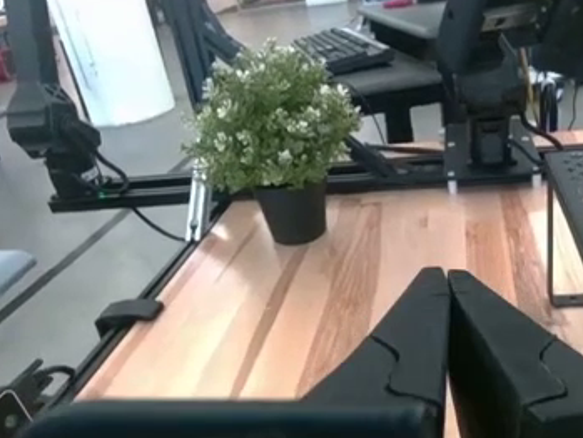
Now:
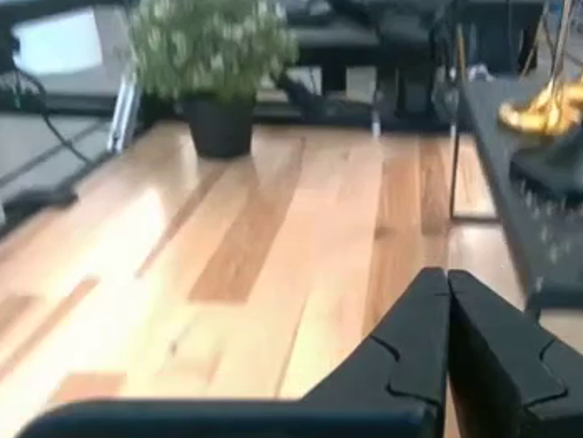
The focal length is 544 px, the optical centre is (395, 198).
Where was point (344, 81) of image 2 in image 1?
[410, 125]
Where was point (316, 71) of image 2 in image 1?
[379, 116]
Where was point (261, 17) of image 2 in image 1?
[324, 99]
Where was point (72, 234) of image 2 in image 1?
[161, 349]
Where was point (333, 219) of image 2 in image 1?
hidden
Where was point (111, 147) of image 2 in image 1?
[189, 238]
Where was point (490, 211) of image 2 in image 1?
out of view
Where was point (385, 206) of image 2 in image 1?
hidden
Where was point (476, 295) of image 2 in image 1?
on the gripper
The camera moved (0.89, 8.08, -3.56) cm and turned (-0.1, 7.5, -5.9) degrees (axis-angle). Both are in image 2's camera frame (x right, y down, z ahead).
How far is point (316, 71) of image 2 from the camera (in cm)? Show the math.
In image 1: (379, 116)
Lens distortion: small
With the camera's turn undone = (379, 116) rotated by (0.1, -7.5, 5.9) degrees = (316, 109)
Shift in y = 109 - 71 = 38 px
Pixels from centre = 109 - 198 = -89 px
Depth = (focal length * move down - pixels from centre * move ahead) / shift = (544 * 8.08 - (-89) * (-3.56)) / 38 = (4395.52 - 316.84) / 38 = 4078.68 / 38 = 107.3 cm
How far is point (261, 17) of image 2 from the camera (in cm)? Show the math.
In image 1: (324, 99)
Lens distortion: small
With the camera's turn undone = (324, 99) rotated by (0.1, -7.5, 5.9) degrees = (261, 85)
Shift in y = 85 - 17 = 68 px
Pixels from centre = 85 - 198 = -113 px
Depth = (focal length * move down - pixels from centre * move ahead) / shift = (544 * 8.08 - (-113) * (-3.56)) / 68 = (4395.52 - 402.28) / 68 = 3993.24 / 68 = 58.7 cm
